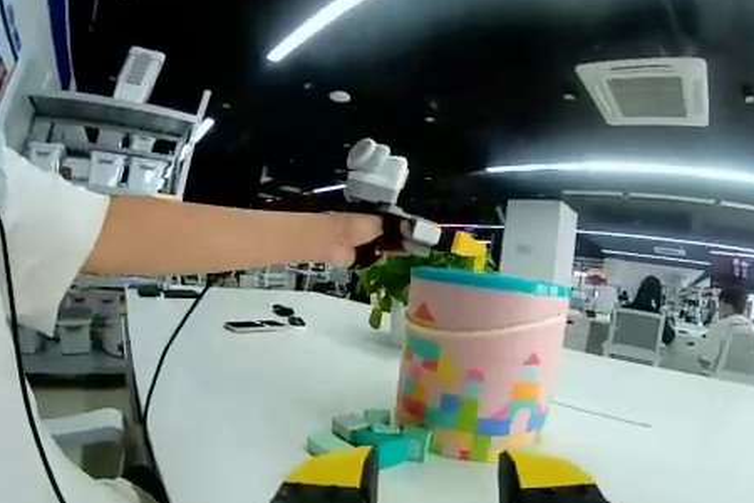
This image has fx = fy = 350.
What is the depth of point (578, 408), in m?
0.555
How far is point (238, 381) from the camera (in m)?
0.482
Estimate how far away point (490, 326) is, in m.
0.345
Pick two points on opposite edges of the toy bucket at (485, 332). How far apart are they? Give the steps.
Real span ≈ 17.4 cm
Edge pixels: (402, 354), (553, 378)
Span in the image = √((553 − 402)² + (378 − 354)²) = 153 px
